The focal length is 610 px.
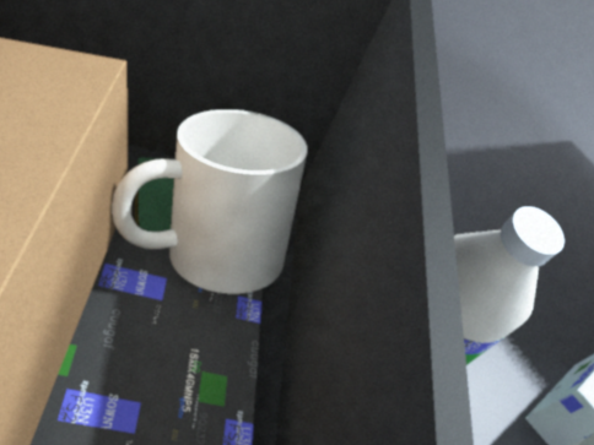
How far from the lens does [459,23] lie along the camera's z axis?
2.505 ft

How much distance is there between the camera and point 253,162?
15.77 inches

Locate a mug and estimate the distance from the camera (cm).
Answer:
(223, 202), 33.5 cm

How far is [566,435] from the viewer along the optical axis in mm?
442

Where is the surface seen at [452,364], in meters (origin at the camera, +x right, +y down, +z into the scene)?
(0.054, 0.049, 0.212)

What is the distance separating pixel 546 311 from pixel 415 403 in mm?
367

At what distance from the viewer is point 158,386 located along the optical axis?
0.335 metres

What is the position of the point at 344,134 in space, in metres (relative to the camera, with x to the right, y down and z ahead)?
(0.032, -0.060, 0.416)

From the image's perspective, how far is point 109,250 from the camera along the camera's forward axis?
0.382m

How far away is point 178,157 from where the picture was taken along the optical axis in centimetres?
34.5

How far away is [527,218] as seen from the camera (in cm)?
32.7

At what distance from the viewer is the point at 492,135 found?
65.5cm
